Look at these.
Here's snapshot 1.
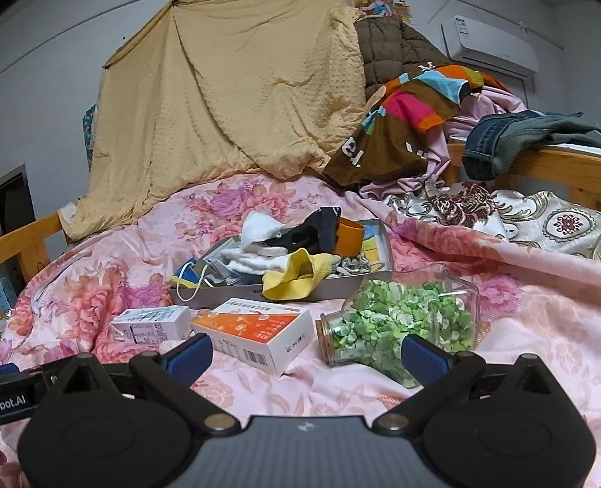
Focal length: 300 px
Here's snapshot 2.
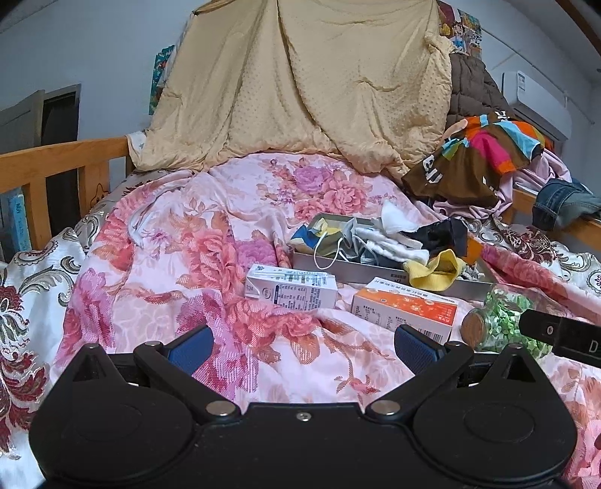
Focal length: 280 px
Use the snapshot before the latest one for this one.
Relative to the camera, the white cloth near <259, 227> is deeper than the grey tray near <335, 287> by 6 centimetres.
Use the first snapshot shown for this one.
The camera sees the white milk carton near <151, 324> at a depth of 34 centimetres.
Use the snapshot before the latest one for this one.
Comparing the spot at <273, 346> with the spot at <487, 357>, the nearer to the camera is the spot at <487, 357>.
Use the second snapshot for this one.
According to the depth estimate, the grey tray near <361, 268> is 42 centimetres from the camera.
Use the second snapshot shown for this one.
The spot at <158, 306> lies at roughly 20 centimetres from the camera.
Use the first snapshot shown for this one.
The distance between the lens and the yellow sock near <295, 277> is 39 centimetres.
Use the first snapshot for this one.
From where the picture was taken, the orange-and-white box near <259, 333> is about 29 centimetres away.
